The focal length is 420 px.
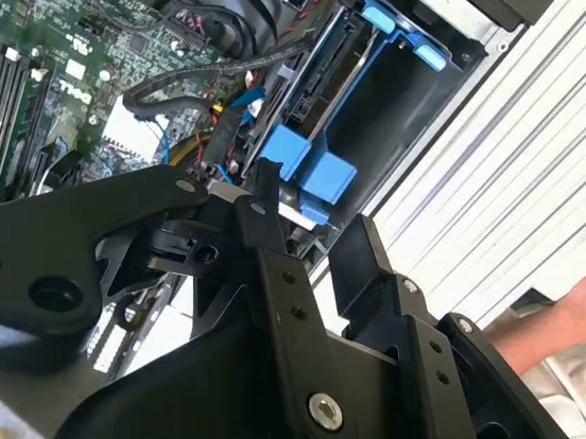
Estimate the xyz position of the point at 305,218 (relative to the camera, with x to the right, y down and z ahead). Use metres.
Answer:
(0.007, 0.000, 0.251)

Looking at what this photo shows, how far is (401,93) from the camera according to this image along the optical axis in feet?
0.91

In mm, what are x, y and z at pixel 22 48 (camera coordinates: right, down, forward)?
(-213, -135, 332)

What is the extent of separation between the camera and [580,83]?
350 mm

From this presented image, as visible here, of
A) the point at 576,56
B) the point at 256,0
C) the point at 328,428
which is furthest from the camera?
the point at 576,56

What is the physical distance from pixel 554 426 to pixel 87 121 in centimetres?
37.9

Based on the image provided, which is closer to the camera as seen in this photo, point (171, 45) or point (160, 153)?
point (171, 45)

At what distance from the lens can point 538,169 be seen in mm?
388

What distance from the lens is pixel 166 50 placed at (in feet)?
1.09

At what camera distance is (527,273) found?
452 millimetres

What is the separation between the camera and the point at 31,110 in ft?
1.13

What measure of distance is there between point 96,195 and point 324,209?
0.17 m

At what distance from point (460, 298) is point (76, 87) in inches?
17.12

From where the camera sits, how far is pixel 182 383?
0.218 feet

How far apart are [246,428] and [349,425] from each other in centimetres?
1.6

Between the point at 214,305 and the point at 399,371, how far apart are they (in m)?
0.05

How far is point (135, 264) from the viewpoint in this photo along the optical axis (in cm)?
10.4

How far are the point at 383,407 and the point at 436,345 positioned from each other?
2.3cm

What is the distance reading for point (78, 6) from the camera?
1.043 ft

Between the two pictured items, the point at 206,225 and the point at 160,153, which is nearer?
the point at 206,225

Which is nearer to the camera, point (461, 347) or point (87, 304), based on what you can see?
point (87, 304)

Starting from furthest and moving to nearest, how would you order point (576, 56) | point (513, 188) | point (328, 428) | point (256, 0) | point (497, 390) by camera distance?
point (513, 188) → point (576, 56) → point (256, 0) → point (497, 390) → point (328, 428)

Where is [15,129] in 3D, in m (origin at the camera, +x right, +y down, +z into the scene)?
(-0.226, -0.073, 0.342)
